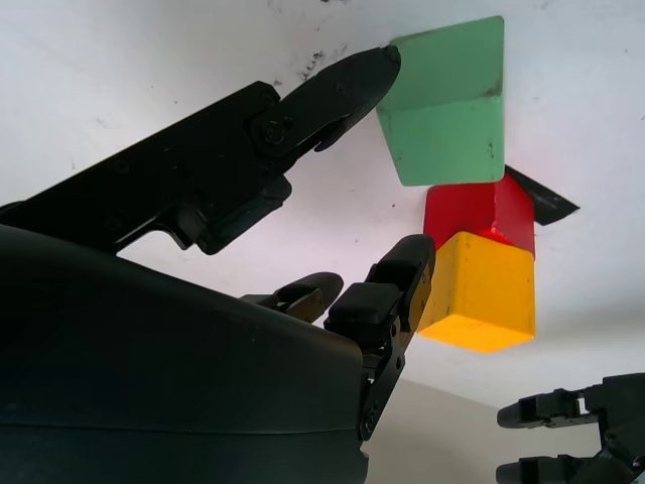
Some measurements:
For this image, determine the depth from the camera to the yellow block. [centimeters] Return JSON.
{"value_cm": 19.7}
